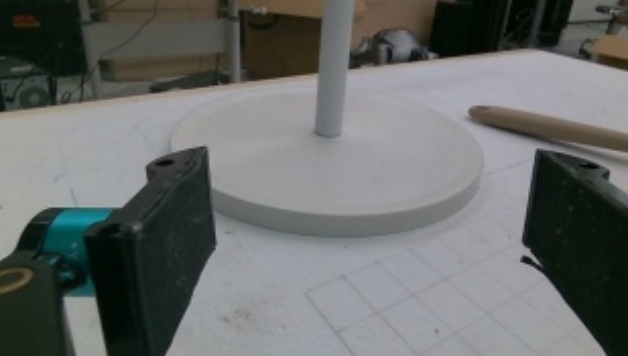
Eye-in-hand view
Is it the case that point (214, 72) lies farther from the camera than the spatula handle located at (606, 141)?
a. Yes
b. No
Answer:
a
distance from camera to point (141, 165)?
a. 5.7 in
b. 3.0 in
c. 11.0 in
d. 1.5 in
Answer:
c
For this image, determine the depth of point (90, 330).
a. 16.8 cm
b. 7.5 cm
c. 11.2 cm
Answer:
a
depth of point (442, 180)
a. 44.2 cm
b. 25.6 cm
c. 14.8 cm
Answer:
b
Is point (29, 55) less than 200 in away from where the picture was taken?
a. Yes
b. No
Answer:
a
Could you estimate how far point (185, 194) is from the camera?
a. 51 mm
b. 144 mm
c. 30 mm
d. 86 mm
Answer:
d
